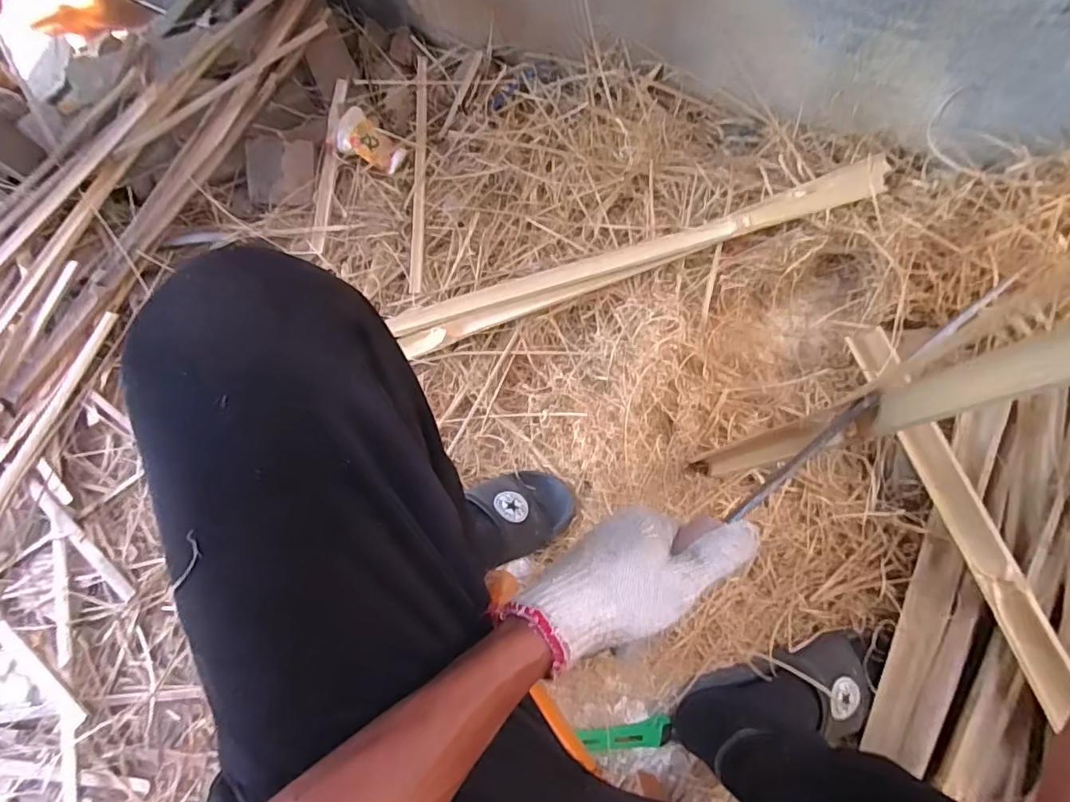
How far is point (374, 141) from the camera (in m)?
0.773
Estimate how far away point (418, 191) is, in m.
0.793
